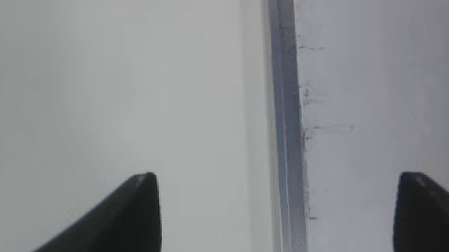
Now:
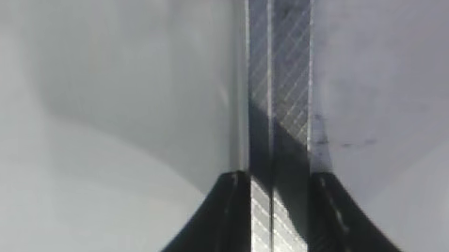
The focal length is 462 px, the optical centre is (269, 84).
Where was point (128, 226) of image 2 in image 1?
[220, 90]
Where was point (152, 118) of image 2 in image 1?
[232, 41]
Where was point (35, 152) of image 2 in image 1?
[187, 52]
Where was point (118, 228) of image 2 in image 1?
[216, 91]
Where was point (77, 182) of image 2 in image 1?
[201, 67]
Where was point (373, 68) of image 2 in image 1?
[319, 18]
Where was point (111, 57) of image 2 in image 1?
[217, 16]
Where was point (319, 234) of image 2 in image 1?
on the gripper
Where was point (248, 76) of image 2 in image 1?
[269, 19]
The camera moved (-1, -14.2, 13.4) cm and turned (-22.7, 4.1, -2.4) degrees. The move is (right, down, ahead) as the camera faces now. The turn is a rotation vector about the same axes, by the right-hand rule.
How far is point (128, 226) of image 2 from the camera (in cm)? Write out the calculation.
Match in image 1: (220, 90)
Lens distortion: small
Without the rotation = (220, 90) rotated by (22.7, -4.1, 2.4) degrees = (184, -106)
Shift in y = -106 - 226 = -332 px
Pixels from centre = -106 - 84 = -190 px
Depth = (focal length * move down - pixels from centre * move ahead) / shift = (462 * (-14.2) - (-190) * 13.4) / (-332) = (-6560.4 - (-2546)) / (-332) = -4014.4 / (-332) = 12.1 cm
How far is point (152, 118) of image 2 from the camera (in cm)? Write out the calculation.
Match in image 1: (232, 41)
Lens distortion: small
Without the rotation = (232, 41) rotated by (22.7, -4.1, 2.4) degrees = (197, -166)
Shift in y = -166 - 118 = -284 px
Pixels from centre = -166 - 84 = -250 px
Depth = (focal length * move down - pixels from centre * move ahead) / shift = (462 * (-14.2) - (-250) * 13.4) / (-284) = (-6560.4 - (-3350)) / (-284) = -3210.4 / (-284) = 11.3 cm
